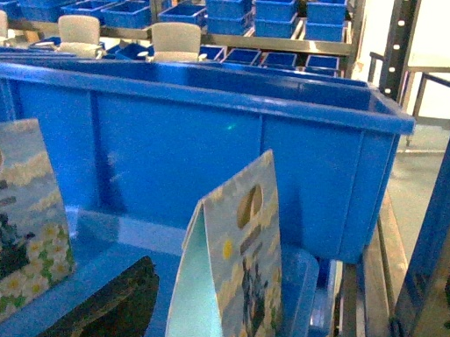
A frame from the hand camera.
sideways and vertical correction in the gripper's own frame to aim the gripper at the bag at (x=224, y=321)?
1.4 in to the left, 3.7 in down
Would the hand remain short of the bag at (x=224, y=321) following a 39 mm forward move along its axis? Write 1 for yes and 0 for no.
1
